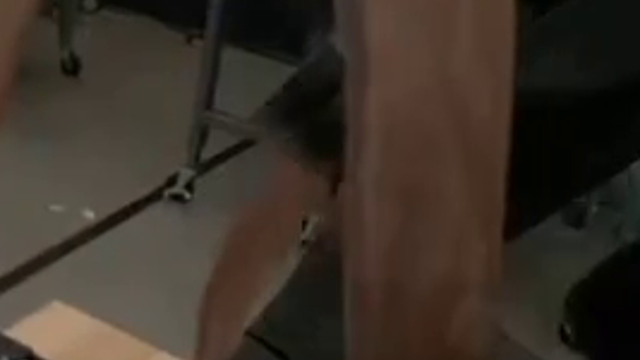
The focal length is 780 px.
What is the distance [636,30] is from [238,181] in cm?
319.4

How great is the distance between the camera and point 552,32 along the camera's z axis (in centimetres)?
13.8

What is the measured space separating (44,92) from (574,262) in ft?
8.473

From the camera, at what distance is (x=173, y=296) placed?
248.0 centimetres

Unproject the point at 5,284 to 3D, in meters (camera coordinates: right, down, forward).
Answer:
(-0.970, 0.321, 2.370)

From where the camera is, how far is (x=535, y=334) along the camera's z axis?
2649mm

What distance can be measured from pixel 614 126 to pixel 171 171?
126.69 inches

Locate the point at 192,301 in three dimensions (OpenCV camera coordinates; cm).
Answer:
(-40.5, 38.2, 247.0)

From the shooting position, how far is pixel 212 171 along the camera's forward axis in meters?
3.353

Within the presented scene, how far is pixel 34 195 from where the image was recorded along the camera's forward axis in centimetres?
288.7

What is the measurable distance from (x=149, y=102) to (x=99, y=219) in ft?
4.165

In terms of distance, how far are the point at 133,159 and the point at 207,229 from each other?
62.4 cm

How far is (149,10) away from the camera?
5.105 metres

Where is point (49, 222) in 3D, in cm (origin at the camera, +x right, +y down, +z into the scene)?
(-96.5, 14.8, 273.2)

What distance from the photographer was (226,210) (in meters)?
3.068

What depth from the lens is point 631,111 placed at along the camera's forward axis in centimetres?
14.3

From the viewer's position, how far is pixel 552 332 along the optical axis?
8.794 ft
